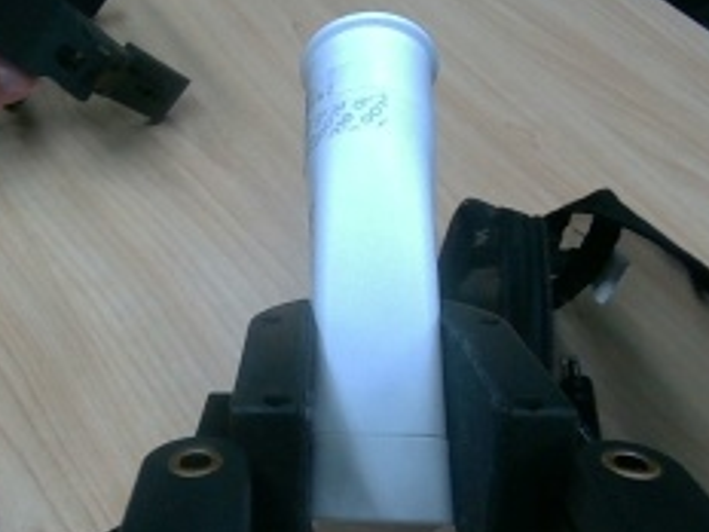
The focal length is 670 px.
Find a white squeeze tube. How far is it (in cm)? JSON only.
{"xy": [368, 65], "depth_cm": 13.1}
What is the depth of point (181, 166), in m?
0.30
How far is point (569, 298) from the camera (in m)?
0.26
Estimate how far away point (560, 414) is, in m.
0.07
